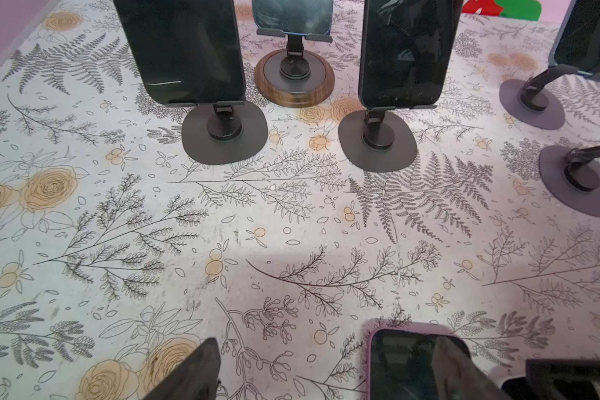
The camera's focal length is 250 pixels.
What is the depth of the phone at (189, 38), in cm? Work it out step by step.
Physical size ≈ 7.1 cm
Endpoints: (129, 43), (238, 34)
Size in pixels = √((238 - 129)² + (43 - 34)²) = 109 px
Depth = focal length · physical size / size in pixels = 250 · 7.1 / 109 = 16.3 cm
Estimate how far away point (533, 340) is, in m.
0.188
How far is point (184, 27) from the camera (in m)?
0.167
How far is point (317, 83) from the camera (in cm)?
28.2
